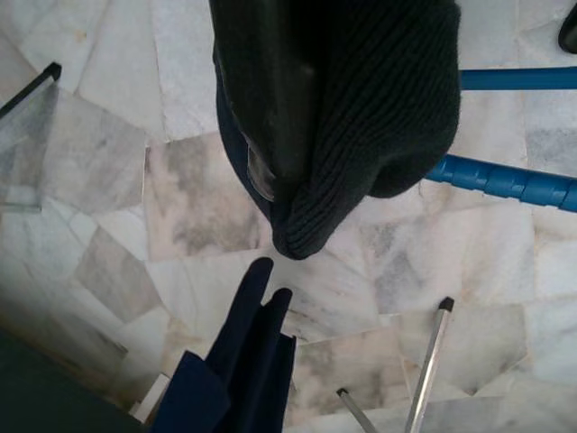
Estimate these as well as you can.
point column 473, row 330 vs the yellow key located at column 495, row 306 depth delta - Not found
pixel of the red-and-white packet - Can't see any red-and-white packet
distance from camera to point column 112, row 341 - 1.186 m
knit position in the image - column 370, row 100
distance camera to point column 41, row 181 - 0.945 m
